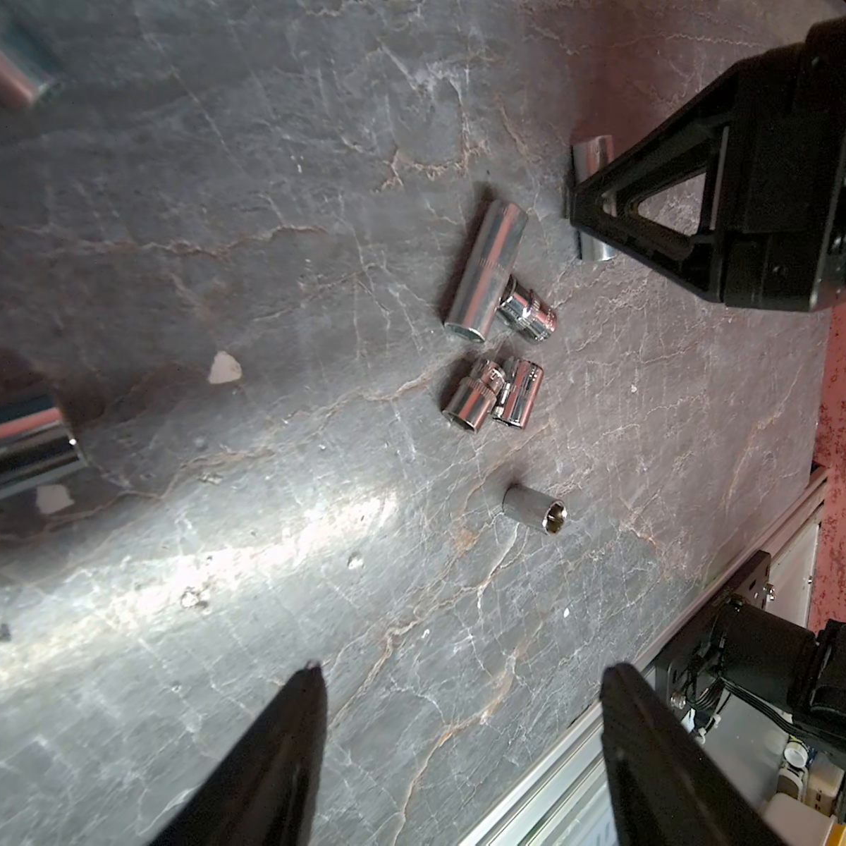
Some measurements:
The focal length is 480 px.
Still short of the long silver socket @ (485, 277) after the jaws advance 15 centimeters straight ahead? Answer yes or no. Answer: no
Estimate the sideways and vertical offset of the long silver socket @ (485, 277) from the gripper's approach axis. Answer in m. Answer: right: 0.008 meters, up: 0.053 meters
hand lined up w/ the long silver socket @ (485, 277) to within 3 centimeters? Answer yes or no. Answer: no
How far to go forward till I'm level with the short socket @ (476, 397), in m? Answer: 0.102 meters
